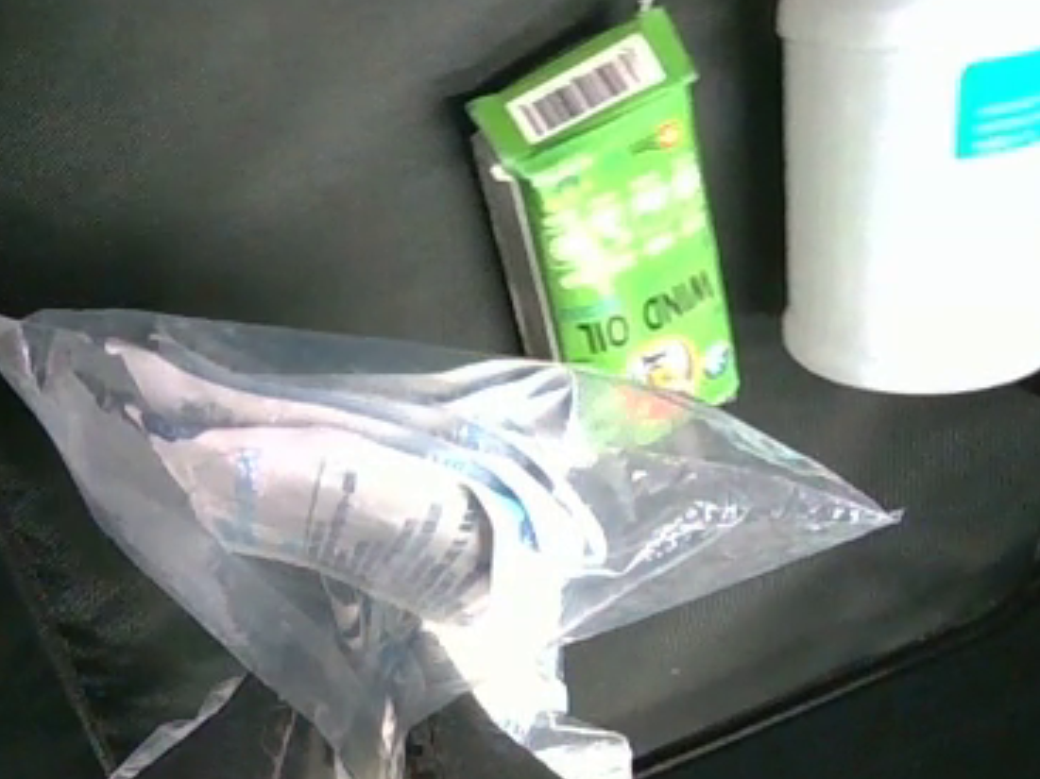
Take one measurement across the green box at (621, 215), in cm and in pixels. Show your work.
Actual size ≈ 3.4 cm
Edges: (497, 234), (707, 203)
Apparent size = √((707 - 497)² + (234 - 203)²) = 212 px
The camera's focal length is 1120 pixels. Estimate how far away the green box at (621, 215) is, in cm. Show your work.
Distance = focal length · actual size / apparent size = 1120 · 3.4 / 212 = 18.0 cm
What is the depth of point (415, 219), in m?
0.188
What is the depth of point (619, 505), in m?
0.147
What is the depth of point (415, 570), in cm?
13.2
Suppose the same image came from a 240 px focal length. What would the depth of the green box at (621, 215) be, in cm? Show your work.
Distance = focal length · actual size / apparent size = 240 · 3.4 / 212 = 3.8 cm
